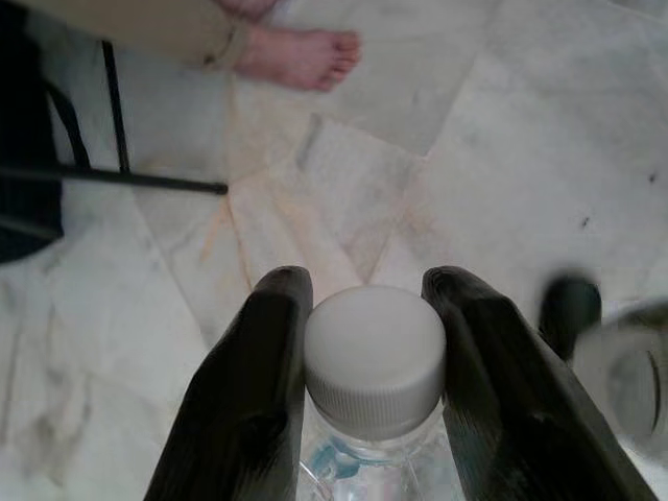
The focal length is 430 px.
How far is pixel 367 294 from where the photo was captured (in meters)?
0.09

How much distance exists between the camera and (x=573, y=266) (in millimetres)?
572

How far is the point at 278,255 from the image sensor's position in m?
0.72

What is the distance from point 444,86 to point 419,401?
64.1cm

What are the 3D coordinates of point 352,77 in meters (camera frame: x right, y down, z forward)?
(0.033, -0.270, 0.686)

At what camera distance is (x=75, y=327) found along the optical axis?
895 millimetres

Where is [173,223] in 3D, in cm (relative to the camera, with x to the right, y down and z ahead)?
(-30.6, -3.9, 81.7)

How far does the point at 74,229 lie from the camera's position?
907mm

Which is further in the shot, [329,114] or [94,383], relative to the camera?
[94,383]

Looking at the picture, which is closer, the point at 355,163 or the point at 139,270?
the point at 355,163

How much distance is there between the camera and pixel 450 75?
0.63 metres

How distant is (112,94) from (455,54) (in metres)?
0.53

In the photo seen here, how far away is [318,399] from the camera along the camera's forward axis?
77mm

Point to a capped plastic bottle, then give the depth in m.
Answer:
(375, 360), 0.074 m

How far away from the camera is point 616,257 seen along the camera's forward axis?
0.56 metres

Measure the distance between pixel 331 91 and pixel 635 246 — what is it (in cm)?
50.0

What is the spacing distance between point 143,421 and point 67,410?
0.20 metres

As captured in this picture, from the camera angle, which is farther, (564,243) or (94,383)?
(94,383)
